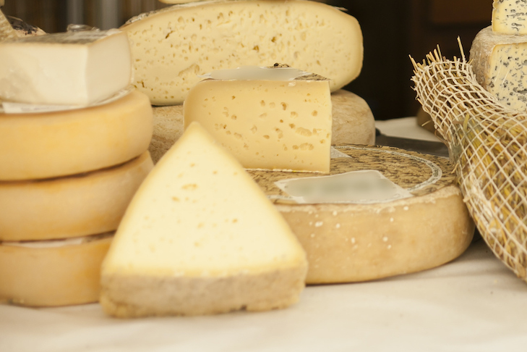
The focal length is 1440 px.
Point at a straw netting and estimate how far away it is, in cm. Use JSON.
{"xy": [525, 181], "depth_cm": 130.3}
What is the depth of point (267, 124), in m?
1.405
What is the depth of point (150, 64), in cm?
158.8
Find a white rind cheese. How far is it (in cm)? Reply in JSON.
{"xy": [239, 43], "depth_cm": 160.1}
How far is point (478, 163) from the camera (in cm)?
134.8
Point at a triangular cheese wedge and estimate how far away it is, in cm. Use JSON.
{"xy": [200, 240], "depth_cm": 122.3}
